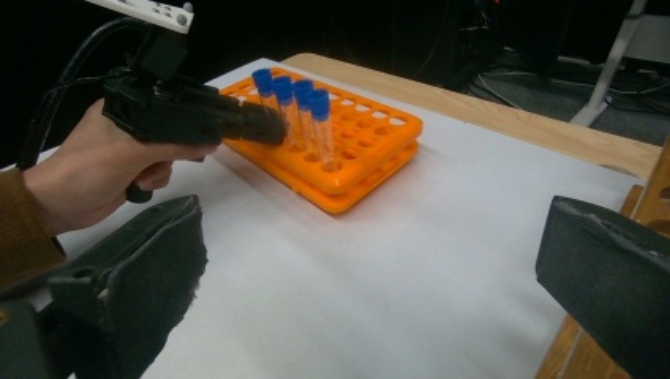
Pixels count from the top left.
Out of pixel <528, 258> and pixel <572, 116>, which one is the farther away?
pixel <572, 116>
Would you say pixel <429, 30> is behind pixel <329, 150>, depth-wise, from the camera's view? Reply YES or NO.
YES
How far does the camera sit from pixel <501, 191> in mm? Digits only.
311
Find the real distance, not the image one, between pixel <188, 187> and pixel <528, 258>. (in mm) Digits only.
324
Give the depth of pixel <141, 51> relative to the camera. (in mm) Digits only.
228
